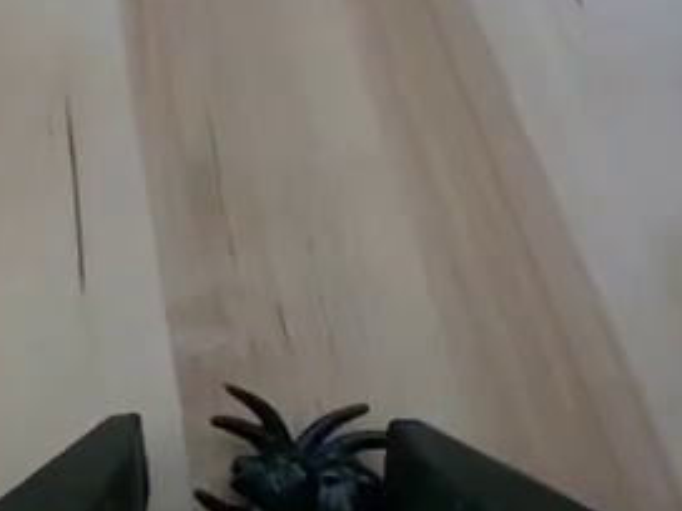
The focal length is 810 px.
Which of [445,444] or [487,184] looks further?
[487,184]

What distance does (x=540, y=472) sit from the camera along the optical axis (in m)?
0.128

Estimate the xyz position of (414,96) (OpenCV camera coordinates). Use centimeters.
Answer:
(1.3, -2.9, 15.6)

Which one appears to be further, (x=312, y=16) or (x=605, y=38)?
(x=605, y=38)

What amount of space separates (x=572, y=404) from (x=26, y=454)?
3.35 inches

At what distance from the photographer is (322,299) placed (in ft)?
0.423

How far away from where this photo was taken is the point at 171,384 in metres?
0.113

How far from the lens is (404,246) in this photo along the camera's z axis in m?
0.139

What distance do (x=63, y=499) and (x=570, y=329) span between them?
0.309 ft

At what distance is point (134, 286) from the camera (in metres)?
0.119

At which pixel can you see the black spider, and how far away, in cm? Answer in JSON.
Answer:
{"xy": [299, 499], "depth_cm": 10.8}

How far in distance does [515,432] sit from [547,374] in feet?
0.041

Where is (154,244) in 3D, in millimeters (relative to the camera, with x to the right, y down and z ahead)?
(-29, -2, 123)

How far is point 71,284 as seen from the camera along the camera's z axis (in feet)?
0.377

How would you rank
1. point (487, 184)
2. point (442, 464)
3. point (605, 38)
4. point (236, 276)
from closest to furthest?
point (442, 464), point (236, 276), point (487, 184), point (605, 38)

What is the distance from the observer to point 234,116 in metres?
0.140

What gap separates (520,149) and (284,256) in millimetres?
54

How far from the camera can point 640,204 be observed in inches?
6.39
